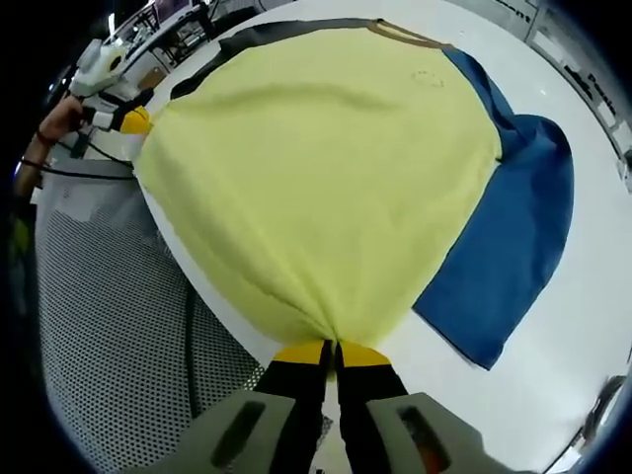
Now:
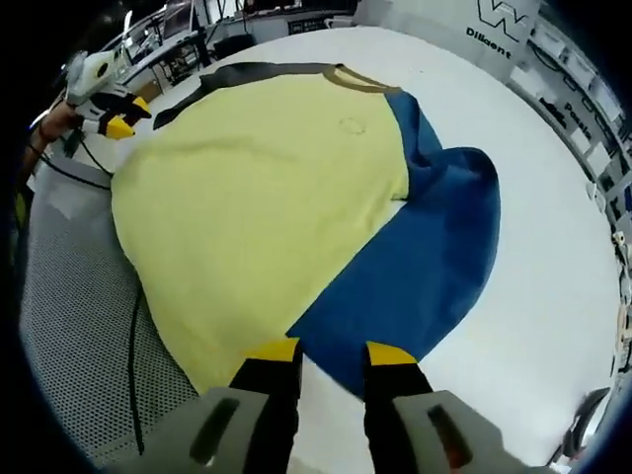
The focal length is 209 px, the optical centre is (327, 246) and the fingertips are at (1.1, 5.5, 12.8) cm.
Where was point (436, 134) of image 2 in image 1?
[505, 97]
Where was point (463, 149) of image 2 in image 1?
[537, 117]
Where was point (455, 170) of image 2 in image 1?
[539, 137]
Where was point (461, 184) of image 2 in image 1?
[544, 152]
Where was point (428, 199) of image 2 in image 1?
[517, 164]
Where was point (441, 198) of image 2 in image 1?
[529, 164]
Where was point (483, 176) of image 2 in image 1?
[558, 147]
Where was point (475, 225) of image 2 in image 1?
[556, 193]
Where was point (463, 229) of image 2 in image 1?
[548, 196]
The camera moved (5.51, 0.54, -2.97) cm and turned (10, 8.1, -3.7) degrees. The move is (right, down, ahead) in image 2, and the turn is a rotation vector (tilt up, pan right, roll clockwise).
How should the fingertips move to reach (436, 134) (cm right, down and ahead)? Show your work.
Same point in image 1: (505, 97)
Lens distortion: too large to triangulate
Estimated depth ≈ 21.0 cm
Right of the camera ≈ 13.9 cm
Down from the camera ≈ -14.2 cm
Offset = (right, down, depth) - fingertips = (13.9, -14.2, 21.0) - (1.1, 5.5, 12.8) = (12.8, -19.7, 8.2) cm
Would the fingertips close on that exact spot? no
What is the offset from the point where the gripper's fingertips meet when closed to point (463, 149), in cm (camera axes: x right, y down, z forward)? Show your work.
Same point in image 1: (537, 117)
Lens distortion: too large to triangulate
Estimated depth ≈ 15.7 cm
Right of the camera ≈ 13.4 cm
Down from the camera ≈ -9.6 cm
Offset = (right, down, depth) - fingertips = (13.4, -9.6, 15.7) - (1.1, 5.5, 12.8) = (12.3, -15.1, 2.9) cm
Would the fingertips close on that exact spot? no
